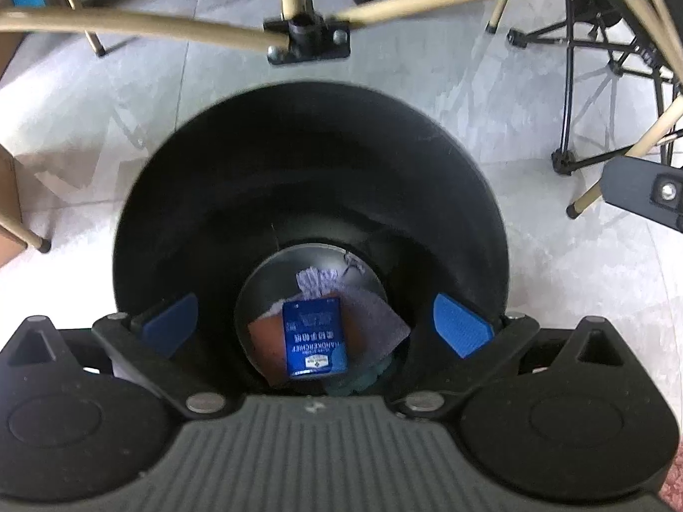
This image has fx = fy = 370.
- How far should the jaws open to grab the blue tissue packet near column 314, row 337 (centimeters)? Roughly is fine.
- Around 6 centimeters, I'd say.
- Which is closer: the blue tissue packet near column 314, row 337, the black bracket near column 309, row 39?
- The black bracket sits closer.
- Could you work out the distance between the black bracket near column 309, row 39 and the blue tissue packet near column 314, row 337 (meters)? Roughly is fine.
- Just about 0.25 meters.
